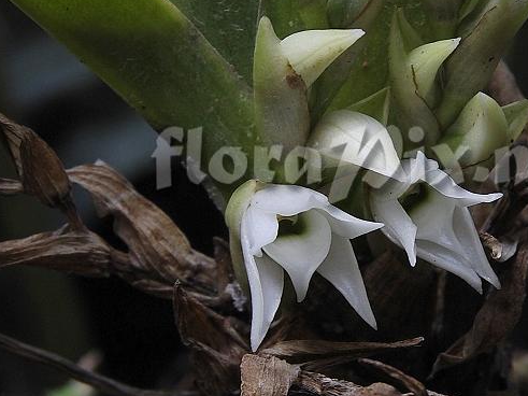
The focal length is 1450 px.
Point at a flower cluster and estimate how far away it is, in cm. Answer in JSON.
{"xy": [389, 71], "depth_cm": 26.9}
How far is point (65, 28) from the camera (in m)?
0.265
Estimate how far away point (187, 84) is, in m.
0.275
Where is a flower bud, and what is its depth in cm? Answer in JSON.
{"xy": [488, 43], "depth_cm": 26.6}
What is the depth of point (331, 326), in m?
0.283
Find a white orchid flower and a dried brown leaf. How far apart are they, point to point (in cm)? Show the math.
White orchid flower: pixel (295, 248), depth ≈ 25.4 cm
Dried brown leaf: pixel (40, 255), depth ≈ 27.6 cm
Offset across the image ≈ 4.9 cm
Depth offset = 27.6 - 25.4 = 2.2 cm
Total distance = sqrt(offset across the image^2 + depth offset^2) = sqrt(4.9^2 + 2.2^2) = 5.4 cm
